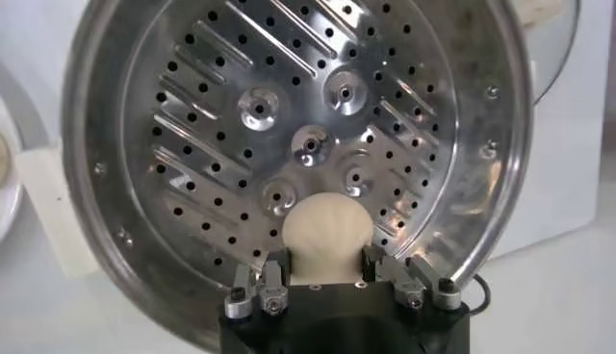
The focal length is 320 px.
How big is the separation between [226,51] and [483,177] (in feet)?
0.74

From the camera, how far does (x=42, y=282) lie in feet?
1.23

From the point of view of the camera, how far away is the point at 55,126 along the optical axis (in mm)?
341

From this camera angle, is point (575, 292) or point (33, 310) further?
point (575, 292)

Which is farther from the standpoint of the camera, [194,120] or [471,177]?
[471,177]

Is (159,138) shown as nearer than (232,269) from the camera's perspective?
Yes

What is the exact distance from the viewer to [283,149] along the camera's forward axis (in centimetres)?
25.8

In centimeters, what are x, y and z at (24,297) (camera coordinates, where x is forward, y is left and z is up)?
(37.2, 33.7, -13.7)

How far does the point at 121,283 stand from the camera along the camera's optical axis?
0.597 ft

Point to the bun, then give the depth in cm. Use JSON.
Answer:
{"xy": [328, 234], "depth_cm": 22.1}

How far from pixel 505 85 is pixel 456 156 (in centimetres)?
8.0

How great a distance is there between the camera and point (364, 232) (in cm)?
22.4

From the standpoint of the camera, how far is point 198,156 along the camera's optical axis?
0.793ft

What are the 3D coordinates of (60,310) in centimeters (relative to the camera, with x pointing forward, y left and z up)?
(38.6, 30.6, -15.8)

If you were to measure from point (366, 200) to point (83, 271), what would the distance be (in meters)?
0.21

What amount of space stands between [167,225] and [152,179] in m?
0.04

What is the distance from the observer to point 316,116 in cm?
25.8

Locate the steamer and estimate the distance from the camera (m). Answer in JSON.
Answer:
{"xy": [289, 144], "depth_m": 0.258}

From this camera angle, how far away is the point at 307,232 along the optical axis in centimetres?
22.2
